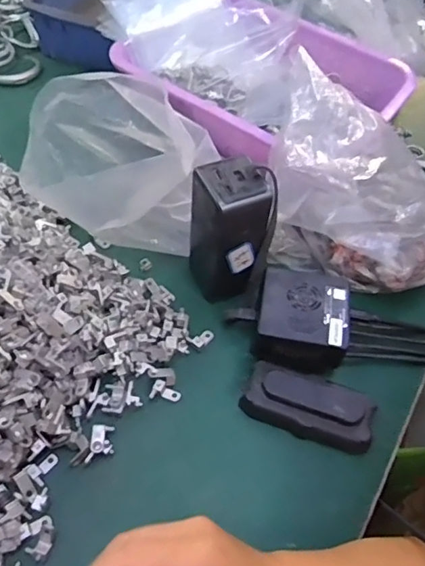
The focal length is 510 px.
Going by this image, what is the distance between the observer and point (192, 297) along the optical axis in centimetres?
49.5

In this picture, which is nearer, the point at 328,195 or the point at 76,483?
the point at 76,483

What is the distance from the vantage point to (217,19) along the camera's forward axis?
0.642 meters

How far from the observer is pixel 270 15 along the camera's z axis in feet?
2.127

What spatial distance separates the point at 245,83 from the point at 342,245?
9.40 inches

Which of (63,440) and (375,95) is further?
(375,95)

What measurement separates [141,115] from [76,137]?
65mm

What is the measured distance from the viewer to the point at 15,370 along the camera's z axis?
38.5 centimetres

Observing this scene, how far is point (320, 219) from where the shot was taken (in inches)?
18.16

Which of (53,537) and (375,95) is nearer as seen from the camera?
(53,537)

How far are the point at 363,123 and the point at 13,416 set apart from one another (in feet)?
1.299

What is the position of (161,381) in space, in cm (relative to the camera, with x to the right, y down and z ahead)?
(-4.3, 8.2, 42.9)

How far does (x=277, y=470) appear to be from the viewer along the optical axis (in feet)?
1.326

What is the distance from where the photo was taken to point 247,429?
41.9cm

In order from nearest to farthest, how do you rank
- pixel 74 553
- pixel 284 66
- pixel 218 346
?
pixel 74 553
pixel 218 346
pixel 284 66

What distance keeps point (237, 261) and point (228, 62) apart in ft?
0.990

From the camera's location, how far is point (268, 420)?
0.420 metres

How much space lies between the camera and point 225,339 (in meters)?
0.467

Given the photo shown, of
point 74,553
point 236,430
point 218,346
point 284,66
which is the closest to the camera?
point 74,553

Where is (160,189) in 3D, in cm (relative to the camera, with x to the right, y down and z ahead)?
(-4.9, -8.6, 47.9)

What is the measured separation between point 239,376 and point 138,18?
0.426 metres

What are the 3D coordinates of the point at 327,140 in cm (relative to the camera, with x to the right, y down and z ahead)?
(10.0, -12.3, 45.3)

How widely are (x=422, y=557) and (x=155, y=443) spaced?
20.5cm
